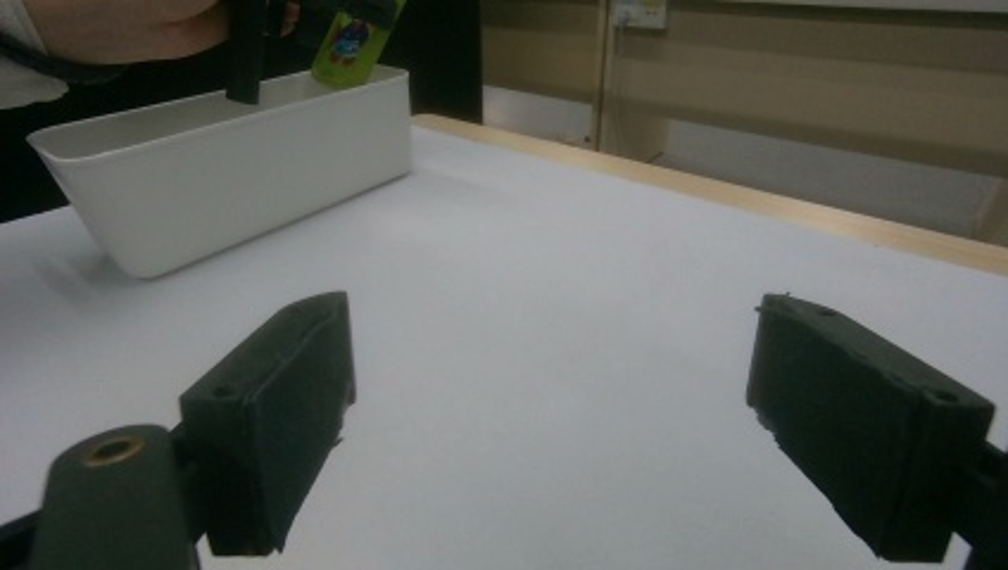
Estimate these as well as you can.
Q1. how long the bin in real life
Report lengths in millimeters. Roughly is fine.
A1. 261

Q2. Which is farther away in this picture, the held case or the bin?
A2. held case

